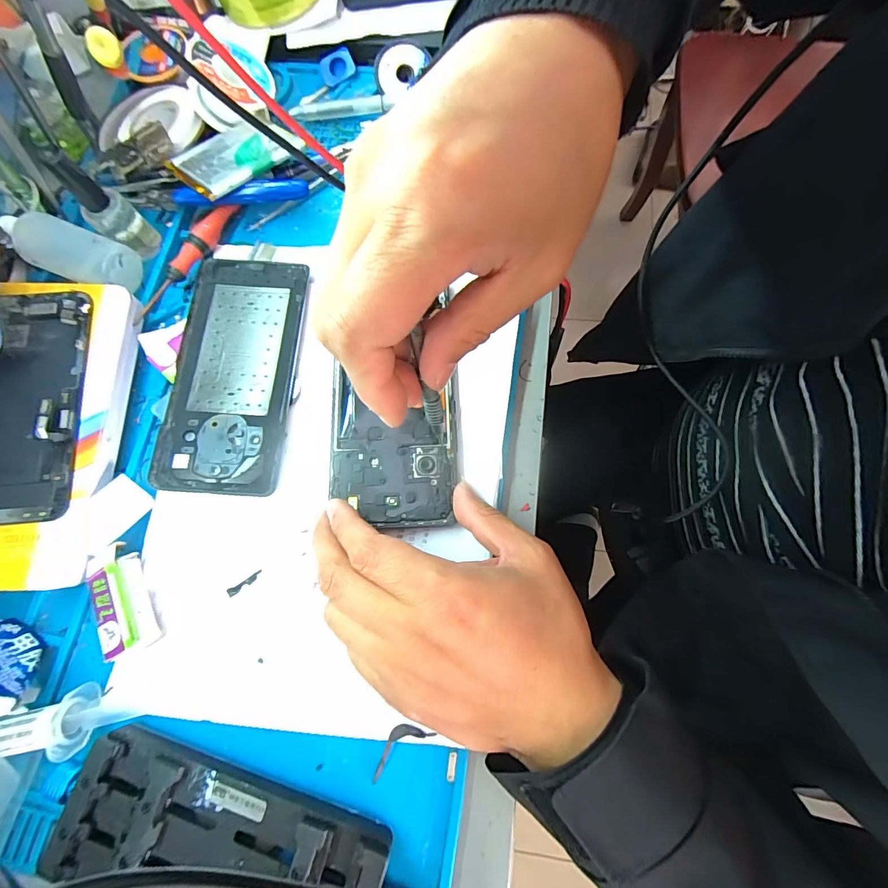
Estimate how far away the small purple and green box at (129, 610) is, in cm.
23.0
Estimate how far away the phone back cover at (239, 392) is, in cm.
27.0
